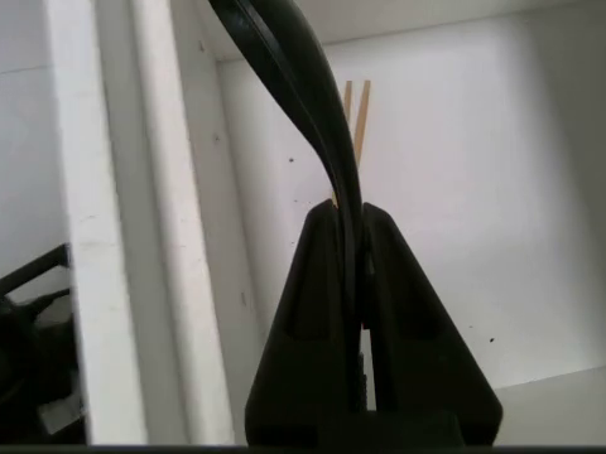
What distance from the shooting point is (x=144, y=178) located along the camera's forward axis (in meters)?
0.167

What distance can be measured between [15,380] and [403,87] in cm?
42.2

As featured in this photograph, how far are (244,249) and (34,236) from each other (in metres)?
0.532

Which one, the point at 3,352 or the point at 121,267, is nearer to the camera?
the point at 121,267

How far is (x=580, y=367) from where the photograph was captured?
27.8cm

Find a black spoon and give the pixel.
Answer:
[291, 76]

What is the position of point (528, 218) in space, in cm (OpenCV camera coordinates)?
(16.7, -0.6, 29.7)

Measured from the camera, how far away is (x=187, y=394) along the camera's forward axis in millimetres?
160

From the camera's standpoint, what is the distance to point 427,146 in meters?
0.309

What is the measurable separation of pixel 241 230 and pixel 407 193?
0.125 meters

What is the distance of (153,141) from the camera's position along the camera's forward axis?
179 mm

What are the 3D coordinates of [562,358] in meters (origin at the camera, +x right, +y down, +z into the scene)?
(0.182, 0.093, 0.279)

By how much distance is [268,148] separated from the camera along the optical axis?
315mm

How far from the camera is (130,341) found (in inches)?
5.30

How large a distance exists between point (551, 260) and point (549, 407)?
103 millimetres

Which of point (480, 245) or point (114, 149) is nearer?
point (114, 149)

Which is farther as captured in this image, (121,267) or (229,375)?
(229,375)

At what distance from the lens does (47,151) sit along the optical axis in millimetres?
677
